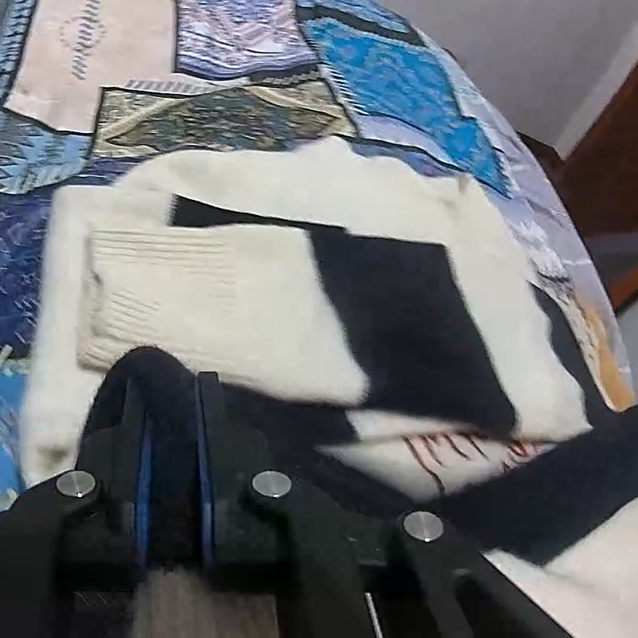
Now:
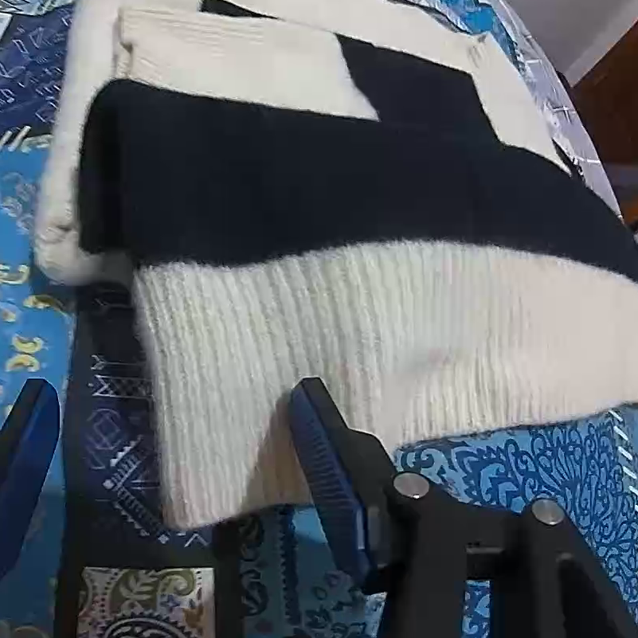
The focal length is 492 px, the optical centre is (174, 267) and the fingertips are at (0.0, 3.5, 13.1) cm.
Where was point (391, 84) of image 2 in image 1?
[360, 285]
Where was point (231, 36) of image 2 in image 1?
[199, 252]
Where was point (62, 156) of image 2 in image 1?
[40, 384]
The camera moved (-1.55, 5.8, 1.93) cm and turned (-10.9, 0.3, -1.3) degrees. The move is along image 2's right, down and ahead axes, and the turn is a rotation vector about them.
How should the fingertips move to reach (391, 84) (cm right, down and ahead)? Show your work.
Same point in image 1: (360, 285)
Lens distortion: too large to triangulate
Depth: about 22.1 cm
Right of the camera: about 11.1 cm
Down from the camera: about -9.3 cm
From the fingertips = (right, down, depth) - fingertips = (11.1, -9.3, 22.1) - (0.0, 3.5, 13.1) = (11.1, -12.8, 9.0) cm
Between the fingers? no
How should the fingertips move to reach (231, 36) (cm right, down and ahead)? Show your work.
Same point in image 1: (199, 252)
Lens distortion: too large to triangulate
Depth: about 21.2 cm
Right of the camera: about 2.7 cm
Down from the camera: about -10.9 cm
From the fingertips = (right, down, depth) - fingertips = (2.7, -10.9, 21.2) - (0.0, 3.5, 13.1) = (2.7, -14.4, 8.1) cm
Between the fingers? no
